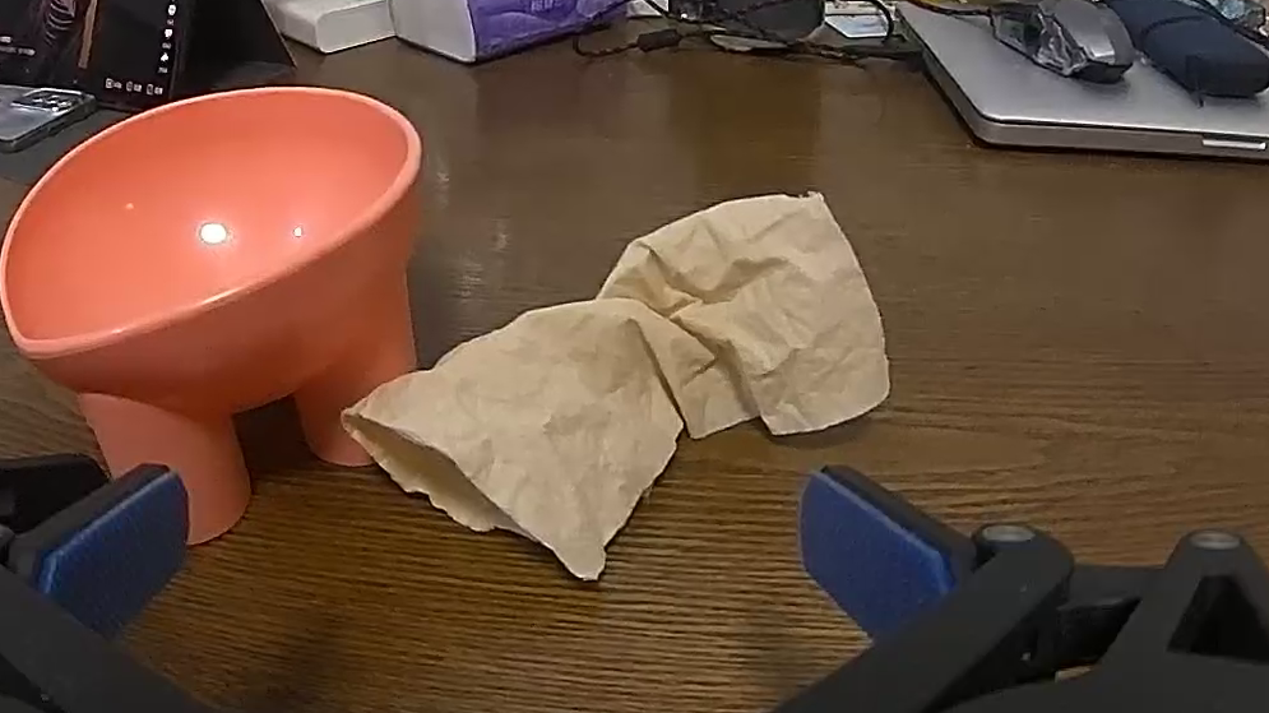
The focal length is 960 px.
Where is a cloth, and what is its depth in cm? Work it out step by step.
Pixel: (733, 314)
Edge pixels: (441, 509), (860, 268)
Apparent size = √((860 − 441)² + (509 − 268)²) = 483 px
True size ≈ 13.5 cm
Depth = focal length × true size ÷ apparent size = 960 × 13.5 ÷ 483 = 26.8 cm
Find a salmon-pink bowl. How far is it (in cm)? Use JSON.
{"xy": [139, 279], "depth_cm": 31.5}
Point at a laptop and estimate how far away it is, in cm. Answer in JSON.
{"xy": [1010, 101], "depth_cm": 46.1}
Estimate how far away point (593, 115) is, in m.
0.530
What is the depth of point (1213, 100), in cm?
44.7
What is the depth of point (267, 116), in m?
0.329
